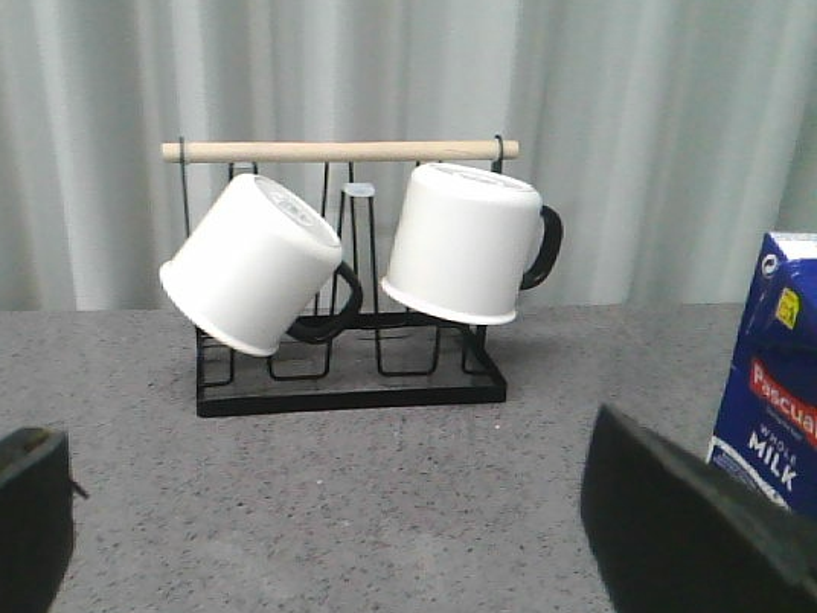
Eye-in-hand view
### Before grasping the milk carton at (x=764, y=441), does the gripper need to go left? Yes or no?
no

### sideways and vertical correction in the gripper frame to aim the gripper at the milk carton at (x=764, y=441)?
174 mm right / 83 mm down

